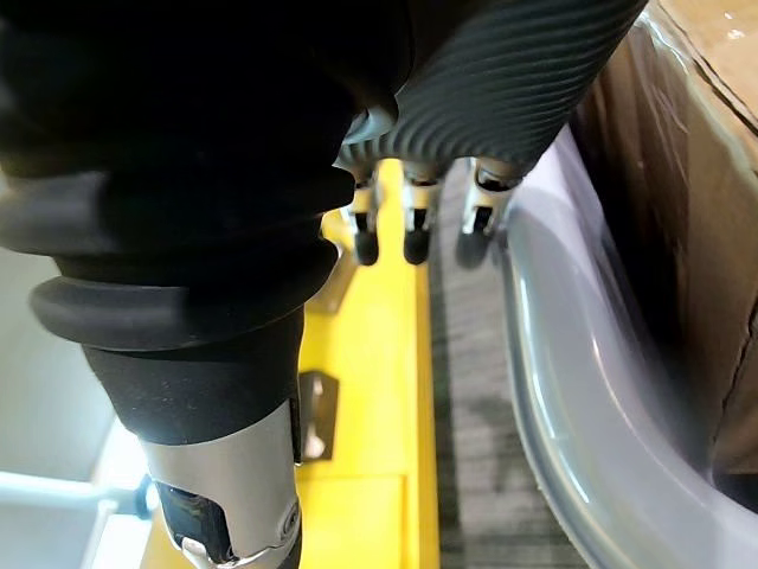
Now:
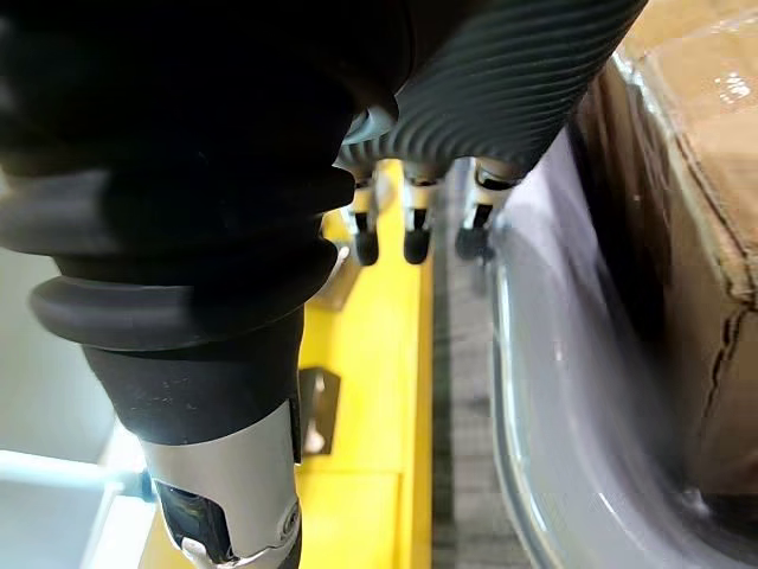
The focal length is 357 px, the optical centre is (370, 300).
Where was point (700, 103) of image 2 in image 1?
[715, 28]
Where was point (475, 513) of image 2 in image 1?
[481, 514]
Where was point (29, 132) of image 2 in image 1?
on the gripper
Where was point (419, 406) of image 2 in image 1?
[421, 405]
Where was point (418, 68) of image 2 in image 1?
on the gripper
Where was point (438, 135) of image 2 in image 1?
on the gripper
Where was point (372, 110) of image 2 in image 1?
on the gripper
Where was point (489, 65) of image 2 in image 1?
on the gripper
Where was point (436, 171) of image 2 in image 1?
on the gripper
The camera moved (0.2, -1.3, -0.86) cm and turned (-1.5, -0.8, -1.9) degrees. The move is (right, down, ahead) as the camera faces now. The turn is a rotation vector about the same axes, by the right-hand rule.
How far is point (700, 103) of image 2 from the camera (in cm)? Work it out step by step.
Match in image 1: (715, 28)
Lens distortion: too large to triangulate
Estimated depth ≈ 7.9 cm
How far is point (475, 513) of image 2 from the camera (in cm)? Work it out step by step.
Match in image 1: (481, 514)
Lens distortion: small
With the camera's turn undone = (481, 514) rotated by (1.5, 0.8, 1.9) degrees = (478, 506)
Shift in y = 506 - 513 = -7 px, too small to triangulate
Estimated depth ≈ 47.8 cm
